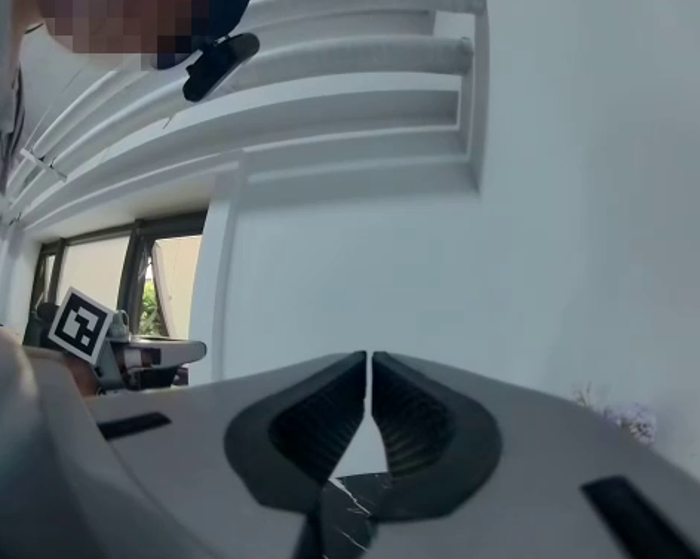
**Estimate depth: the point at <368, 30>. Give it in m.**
approximately 0.788 m

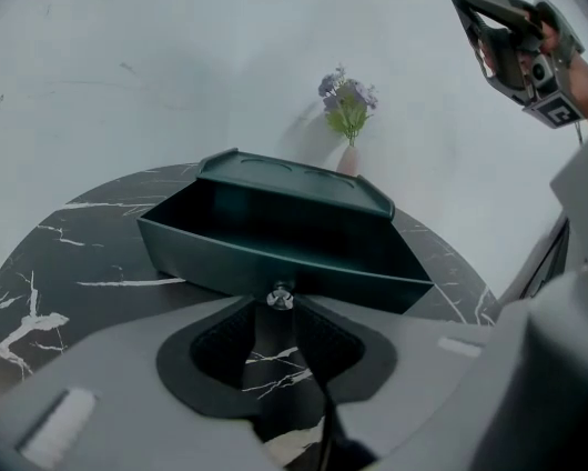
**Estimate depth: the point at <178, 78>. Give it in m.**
approximately 0.256 m

